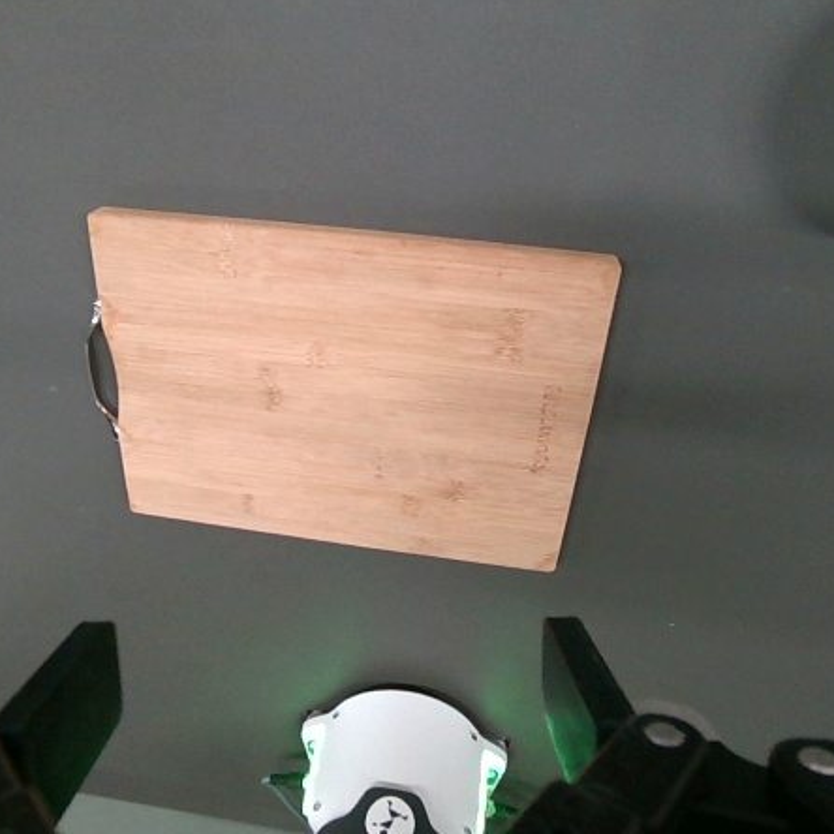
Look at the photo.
Determine if the end effector, advanced 5.9 inches along its pointing direction, would still be short of the wooden cutting board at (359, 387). (yes/no)
=> Yes
Is the pointing axis of your fingers within 0.66 inches of the wooden cutting board? (yes/no)
=> No
